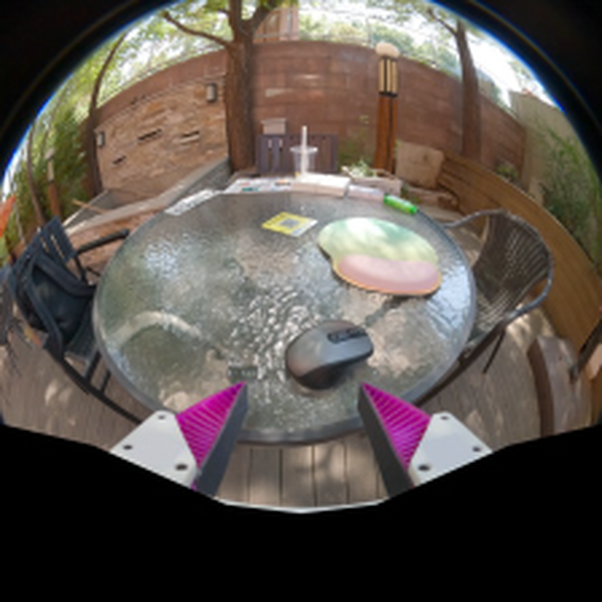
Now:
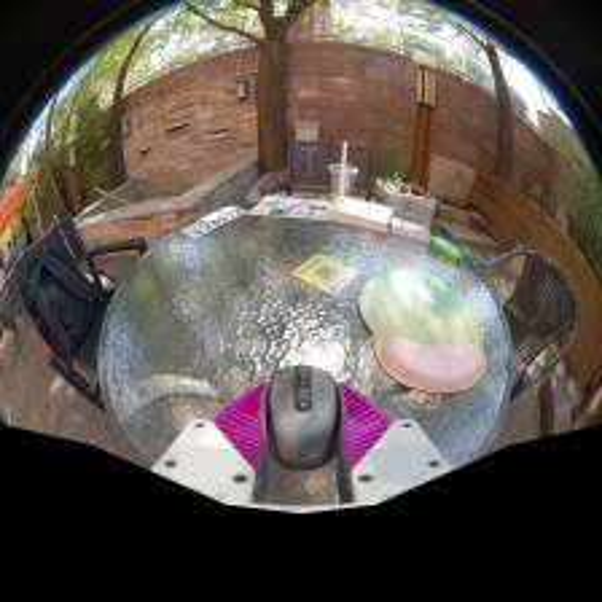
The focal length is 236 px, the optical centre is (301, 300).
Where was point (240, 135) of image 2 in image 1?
[210, 137]
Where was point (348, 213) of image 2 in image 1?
[308, 183]
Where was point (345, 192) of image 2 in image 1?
[306, 169]
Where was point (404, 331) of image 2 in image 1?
[358, 254]
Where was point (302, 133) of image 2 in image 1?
[269, 129]
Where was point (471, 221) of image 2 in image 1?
[441, 201]
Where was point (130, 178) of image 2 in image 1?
[105, 188]
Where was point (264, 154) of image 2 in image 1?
[234, 153]
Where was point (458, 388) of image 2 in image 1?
[414, 291]
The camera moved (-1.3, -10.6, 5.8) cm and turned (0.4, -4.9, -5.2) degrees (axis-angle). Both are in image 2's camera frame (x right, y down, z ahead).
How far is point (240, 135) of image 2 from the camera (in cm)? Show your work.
Same point in image 1: (210, 137)
Lens distortion: too large to triangulate
Depth by eye ≈ 260.0 cm
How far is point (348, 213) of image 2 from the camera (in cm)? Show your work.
Same point in image 1: (308, 183)
Lens distortion: too large to triangulate
Depth by eye ≈ 54.4 cm
